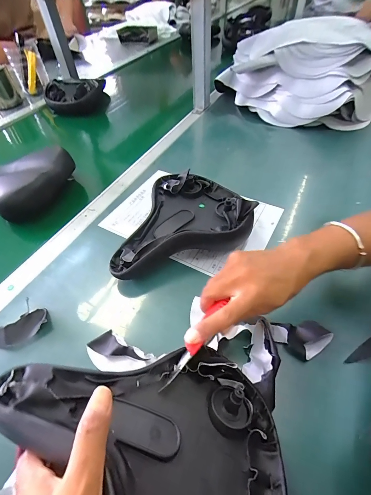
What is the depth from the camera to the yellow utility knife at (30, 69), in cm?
92.7
